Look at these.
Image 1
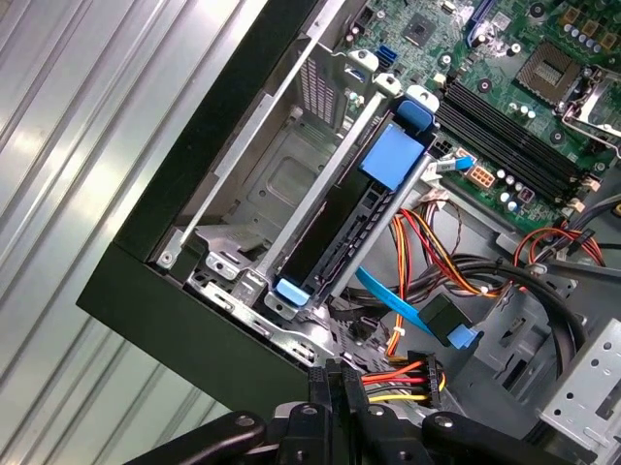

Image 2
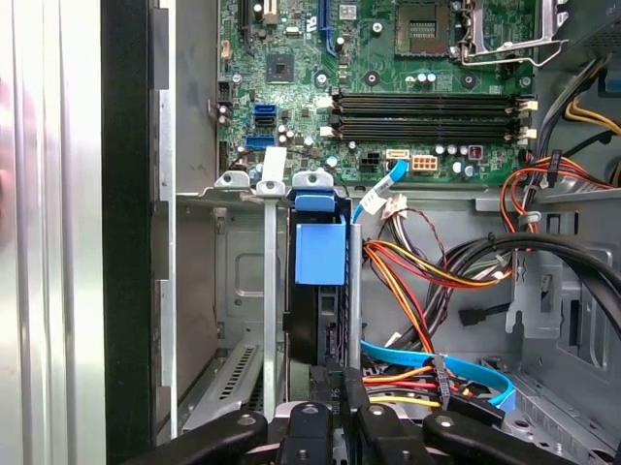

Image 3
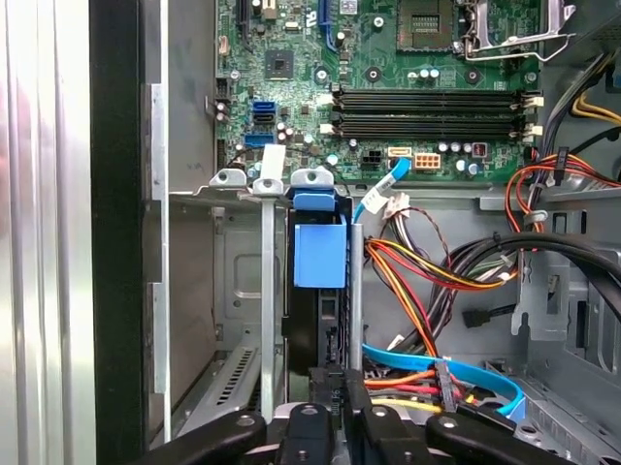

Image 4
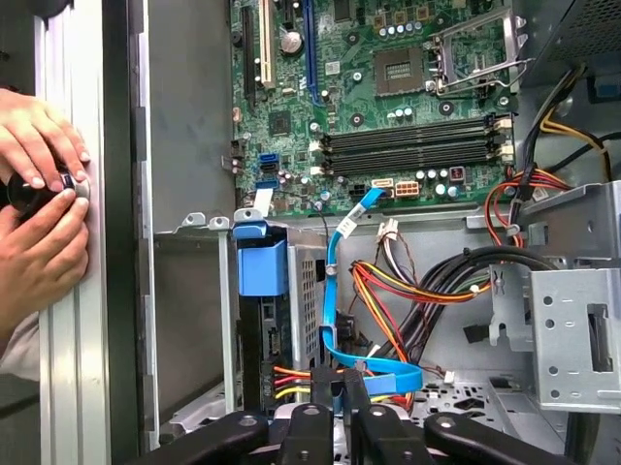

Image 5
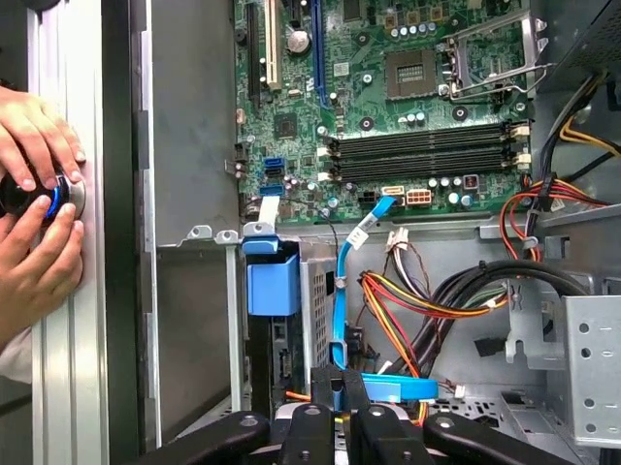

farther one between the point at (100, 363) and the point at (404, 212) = The point at (100, 363)
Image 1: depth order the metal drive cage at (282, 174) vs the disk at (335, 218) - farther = The metal drive cage
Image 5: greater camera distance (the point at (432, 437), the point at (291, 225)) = The point at (291, 225)
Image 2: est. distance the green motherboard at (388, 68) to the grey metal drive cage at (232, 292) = 22 cm
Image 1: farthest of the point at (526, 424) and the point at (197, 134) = The point at (526, 424)
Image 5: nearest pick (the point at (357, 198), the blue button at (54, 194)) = The point at (357, 198)
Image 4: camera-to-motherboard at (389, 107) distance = 33 cm
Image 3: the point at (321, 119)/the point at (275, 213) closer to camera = The point at (275, 213)
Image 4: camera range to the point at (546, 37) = 25 cm
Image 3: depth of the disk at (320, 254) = 16 cm
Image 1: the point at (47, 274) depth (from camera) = 36 cm
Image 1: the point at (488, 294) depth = 29 cm
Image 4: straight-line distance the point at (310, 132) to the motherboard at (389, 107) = 7 cm
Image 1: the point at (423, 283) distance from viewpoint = 28 cm
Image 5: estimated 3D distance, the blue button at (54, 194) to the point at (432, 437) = 42 cm
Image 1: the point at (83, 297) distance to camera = 18 cm
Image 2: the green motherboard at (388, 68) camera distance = 30 cm
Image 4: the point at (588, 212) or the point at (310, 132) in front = The point at (588, 212)
